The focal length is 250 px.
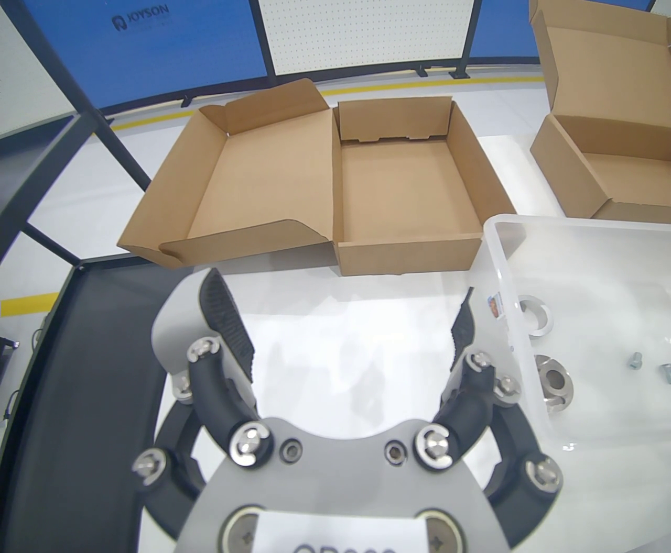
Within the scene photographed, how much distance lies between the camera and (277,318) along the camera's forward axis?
0.993 ft

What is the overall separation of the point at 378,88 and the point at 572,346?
65.02 inches

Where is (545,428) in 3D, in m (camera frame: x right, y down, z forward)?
(0.145, 0.103, 0.159)

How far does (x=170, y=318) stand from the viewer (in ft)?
0.293

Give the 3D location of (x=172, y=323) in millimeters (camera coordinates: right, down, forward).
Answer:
(-57, 16, 89)

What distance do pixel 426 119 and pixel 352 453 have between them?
1.733 feet

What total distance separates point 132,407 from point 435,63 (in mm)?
2004

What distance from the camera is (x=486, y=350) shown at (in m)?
0.089

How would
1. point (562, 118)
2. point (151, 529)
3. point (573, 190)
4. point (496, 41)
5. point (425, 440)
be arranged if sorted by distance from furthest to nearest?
point (496, 41) → point (562, 118) → point (573, 190) → point (151, 529) → point (425, 440)

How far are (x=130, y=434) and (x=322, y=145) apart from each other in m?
0.581

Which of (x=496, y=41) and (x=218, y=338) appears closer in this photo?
(x=218, y=338)

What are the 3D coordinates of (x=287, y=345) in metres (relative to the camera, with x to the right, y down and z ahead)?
(-0.051, 0.077, 0.285)

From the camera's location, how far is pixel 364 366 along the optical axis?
0.268 meters

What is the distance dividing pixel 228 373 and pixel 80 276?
2.699 feet

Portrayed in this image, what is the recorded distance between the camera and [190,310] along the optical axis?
90 mm

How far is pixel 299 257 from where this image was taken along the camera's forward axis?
34.5 cm

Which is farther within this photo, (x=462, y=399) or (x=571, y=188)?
(x=571, y=188)

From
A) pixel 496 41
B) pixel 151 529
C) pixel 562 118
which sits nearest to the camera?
pixel 151 529

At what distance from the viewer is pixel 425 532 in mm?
47

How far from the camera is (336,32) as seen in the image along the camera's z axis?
120.8cm

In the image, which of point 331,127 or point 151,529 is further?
point 331,127

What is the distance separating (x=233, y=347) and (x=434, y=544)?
0.279 feet

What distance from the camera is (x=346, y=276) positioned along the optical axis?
1.063ft
